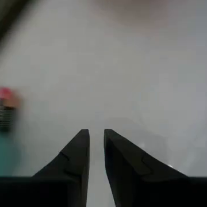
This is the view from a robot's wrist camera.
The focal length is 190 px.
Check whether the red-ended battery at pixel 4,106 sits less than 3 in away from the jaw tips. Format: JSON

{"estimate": false}

